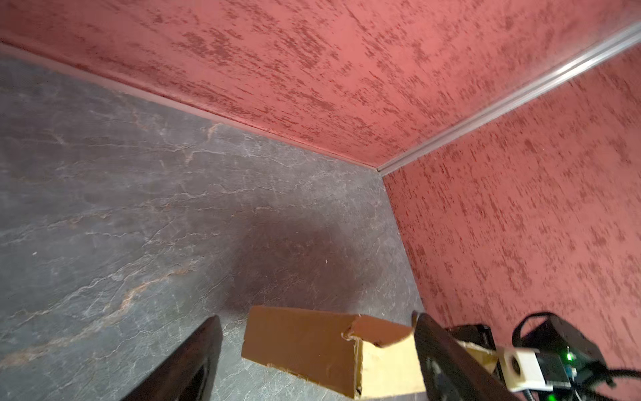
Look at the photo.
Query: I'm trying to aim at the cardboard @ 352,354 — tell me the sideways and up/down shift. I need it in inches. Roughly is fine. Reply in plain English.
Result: Needs 1 in to the right and 3 in down to point at the cardboard @ 352,354.
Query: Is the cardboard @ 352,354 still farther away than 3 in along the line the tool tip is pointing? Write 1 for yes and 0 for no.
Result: 0
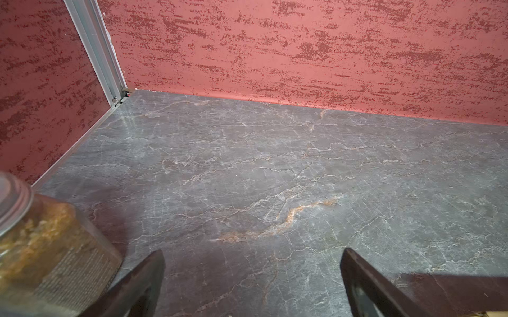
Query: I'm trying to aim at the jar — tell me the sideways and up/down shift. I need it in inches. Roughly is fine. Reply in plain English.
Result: Needs 5 in to the left and 1 in down to point at the jar.
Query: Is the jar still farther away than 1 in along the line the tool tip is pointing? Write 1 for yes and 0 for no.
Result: 0
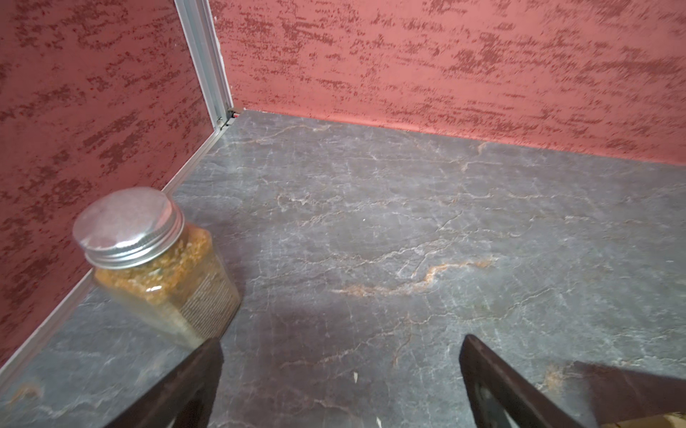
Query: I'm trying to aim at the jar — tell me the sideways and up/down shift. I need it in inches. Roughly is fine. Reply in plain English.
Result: Needs 4 in to the left and 1 in up to point at the jar.
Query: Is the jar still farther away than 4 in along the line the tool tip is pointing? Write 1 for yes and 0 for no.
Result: 0
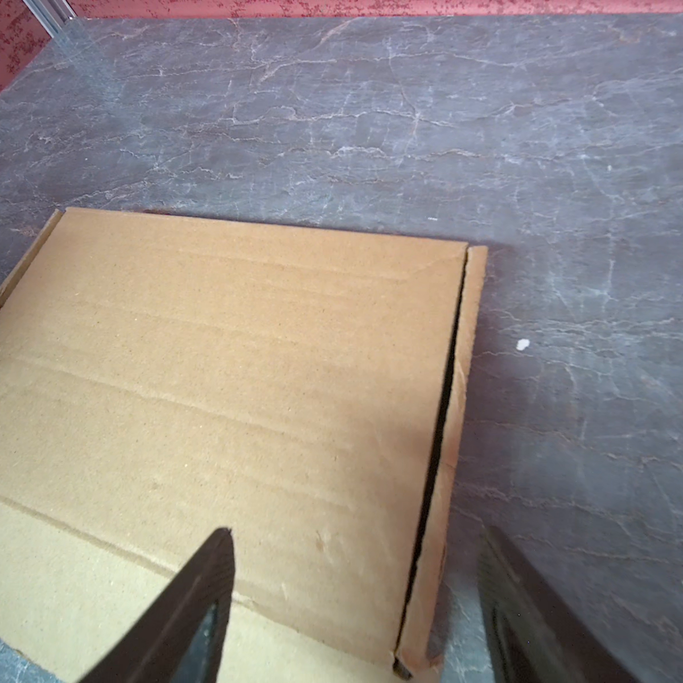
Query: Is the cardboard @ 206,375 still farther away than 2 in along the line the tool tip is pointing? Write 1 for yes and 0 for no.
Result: 1
